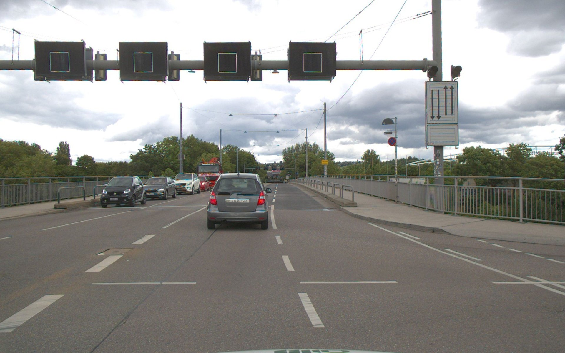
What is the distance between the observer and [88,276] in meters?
7.65

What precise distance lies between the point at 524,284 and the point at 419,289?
5.75ft

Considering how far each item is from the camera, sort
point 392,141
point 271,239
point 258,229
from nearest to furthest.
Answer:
point 271,239
point 258,229
point 392,141

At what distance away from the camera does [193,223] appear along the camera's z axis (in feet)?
50.4

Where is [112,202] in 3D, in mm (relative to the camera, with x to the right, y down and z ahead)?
(-8966, 1418, 24444)

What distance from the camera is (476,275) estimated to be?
781 centimetres

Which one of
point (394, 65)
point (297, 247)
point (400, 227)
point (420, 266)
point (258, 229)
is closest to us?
point (420, 266)

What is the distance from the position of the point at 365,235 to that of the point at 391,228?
1849 mm

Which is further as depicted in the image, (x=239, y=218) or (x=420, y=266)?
(x=239, y=218)

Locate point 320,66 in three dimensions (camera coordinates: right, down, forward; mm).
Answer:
(1292, -3906, 18133)

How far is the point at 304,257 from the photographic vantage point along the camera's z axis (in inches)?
367

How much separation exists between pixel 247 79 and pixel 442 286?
13.6m

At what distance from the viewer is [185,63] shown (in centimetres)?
1839

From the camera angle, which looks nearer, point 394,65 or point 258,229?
point 258,229

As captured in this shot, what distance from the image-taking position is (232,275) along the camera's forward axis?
7694 mm

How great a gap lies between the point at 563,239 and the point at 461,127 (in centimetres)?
701

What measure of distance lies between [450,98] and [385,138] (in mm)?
5279

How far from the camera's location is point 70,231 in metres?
13.8

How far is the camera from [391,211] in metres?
18.3

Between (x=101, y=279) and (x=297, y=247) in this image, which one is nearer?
(x=101, y=279)

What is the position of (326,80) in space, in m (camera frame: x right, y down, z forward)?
(1.58, -3.57, 19.04)

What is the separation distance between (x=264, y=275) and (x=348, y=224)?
7.90 m

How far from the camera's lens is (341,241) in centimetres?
1150
